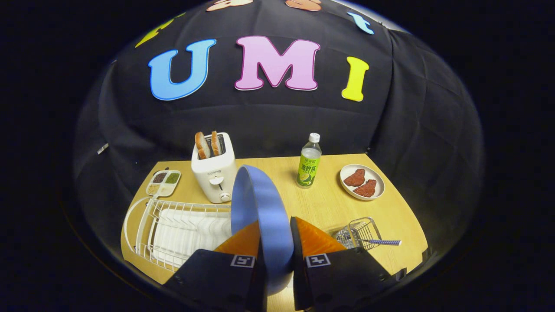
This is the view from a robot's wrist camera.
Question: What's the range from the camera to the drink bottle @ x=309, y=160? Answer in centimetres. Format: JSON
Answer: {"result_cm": 39.3}

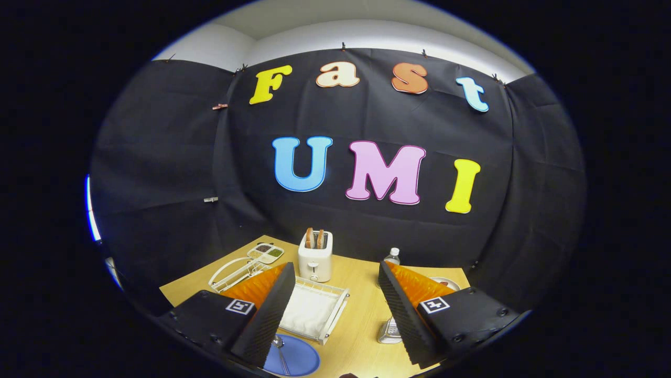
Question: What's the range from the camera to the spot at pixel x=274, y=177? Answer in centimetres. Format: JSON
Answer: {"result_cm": 84.9}

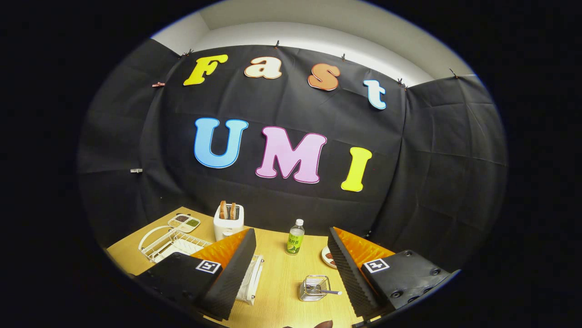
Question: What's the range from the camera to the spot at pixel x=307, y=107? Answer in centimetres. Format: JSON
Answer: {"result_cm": 74.9}

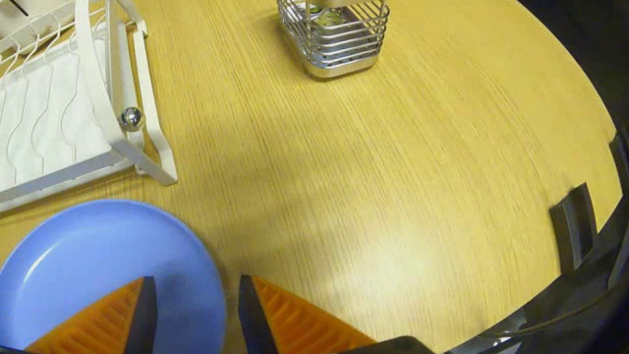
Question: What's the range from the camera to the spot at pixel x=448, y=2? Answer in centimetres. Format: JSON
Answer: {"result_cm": 32.6}

